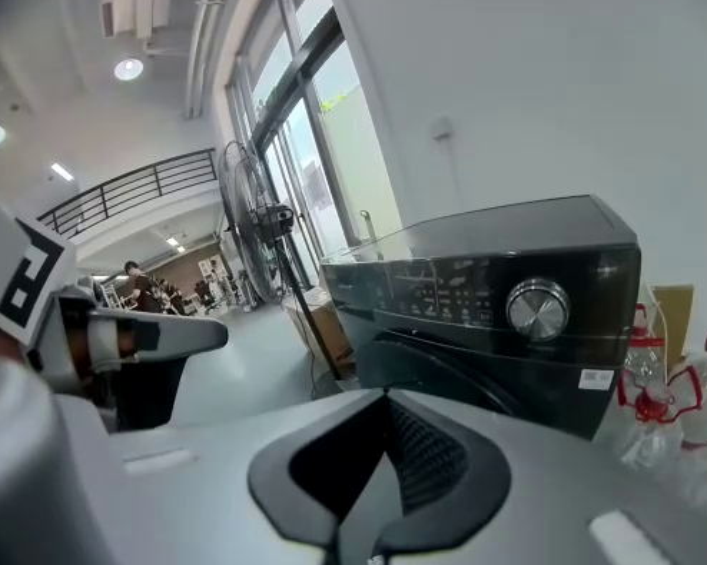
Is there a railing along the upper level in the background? Yes, a dark railing runs along the upper level.
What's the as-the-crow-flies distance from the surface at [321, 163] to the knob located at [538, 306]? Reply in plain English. A straight line from the surface at [321, 163] to the knob located at [538, 306] would be 2.14 meters long.
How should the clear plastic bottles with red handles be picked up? Grip one by its red handle and lift gently so the thin plastic isn't crushed.
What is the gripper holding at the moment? The gripper isn't holding anything.
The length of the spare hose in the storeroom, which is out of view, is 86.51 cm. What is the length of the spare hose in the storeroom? 86.51 cm
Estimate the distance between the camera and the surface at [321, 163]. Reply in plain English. Along the camera's viewing axis, the surface at [321, 163] is 1.90 meters out.
